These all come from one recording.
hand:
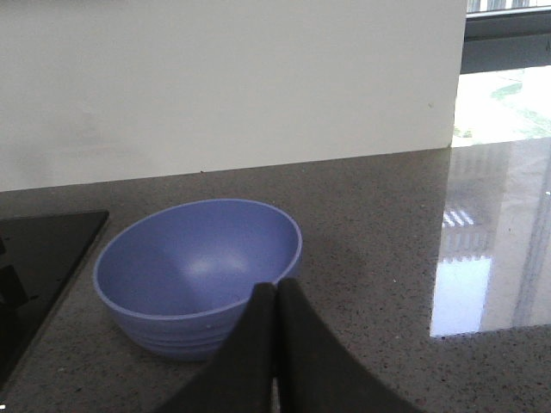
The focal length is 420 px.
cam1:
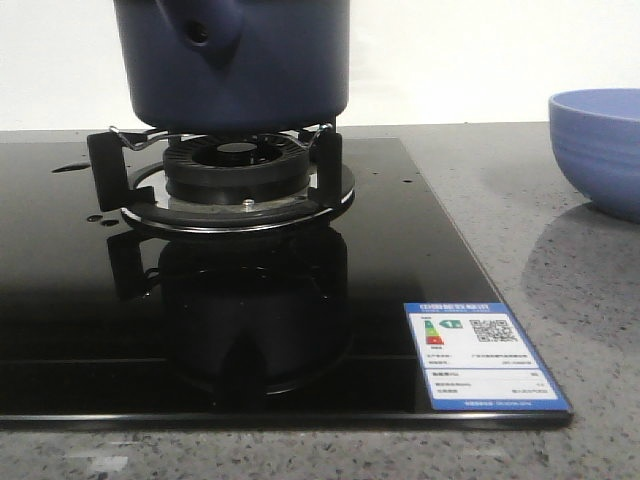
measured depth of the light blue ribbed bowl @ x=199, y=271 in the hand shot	38.3 centimeters
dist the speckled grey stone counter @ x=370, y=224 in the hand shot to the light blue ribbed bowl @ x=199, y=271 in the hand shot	19.3 centimeters
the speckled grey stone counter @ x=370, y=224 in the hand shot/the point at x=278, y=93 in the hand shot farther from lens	the point at x=278, y=93 in the hand shot
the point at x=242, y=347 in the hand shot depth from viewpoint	8.0 centimeters
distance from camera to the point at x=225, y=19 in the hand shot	53.4 centimeters
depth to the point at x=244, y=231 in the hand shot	37.6 centimeters
